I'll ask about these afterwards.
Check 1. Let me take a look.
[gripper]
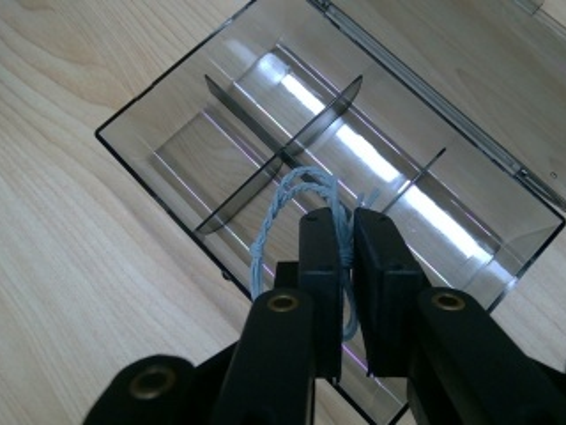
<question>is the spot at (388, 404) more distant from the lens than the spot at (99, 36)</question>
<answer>Nope.</answer>
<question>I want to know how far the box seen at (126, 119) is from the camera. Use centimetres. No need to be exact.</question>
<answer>19</answer>
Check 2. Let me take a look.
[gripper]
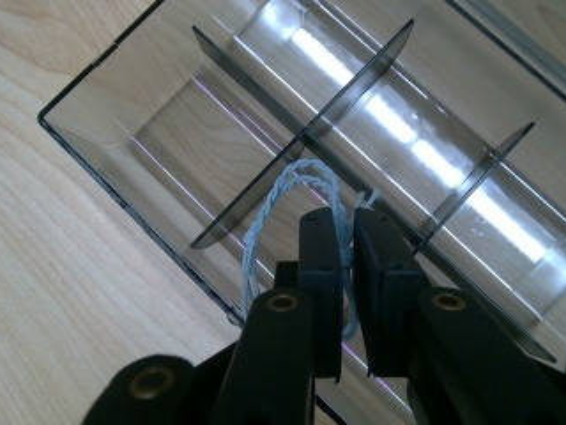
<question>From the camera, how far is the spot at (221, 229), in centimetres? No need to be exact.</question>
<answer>16</answer>
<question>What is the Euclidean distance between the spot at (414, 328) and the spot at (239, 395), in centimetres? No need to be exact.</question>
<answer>4</answer>
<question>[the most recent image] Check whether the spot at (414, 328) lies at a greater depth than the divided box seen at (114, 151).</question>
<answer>Nope.</answer>
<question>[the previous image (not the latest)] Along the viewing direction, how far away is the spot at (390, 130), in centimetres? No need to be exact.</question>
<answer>22</answer>
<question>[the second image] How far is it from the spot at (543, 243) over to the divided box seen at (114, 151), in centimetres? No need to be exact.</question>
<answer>19</answer>
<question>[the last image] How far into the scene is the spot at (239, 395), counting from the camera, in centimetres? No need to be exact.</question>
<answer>5</answer>
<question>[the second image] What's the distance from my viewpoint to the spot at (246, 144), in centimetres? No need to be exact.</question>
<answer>17</answer>
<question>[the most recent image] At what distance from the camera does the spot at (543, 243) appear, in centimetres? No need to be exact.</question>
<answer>15</answer>
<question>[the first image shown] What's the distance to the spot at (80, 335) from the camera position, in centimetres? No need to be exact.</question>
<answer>21</answer>
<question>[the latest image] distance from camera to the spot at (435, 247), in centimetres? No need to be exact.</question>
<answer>16</answer>
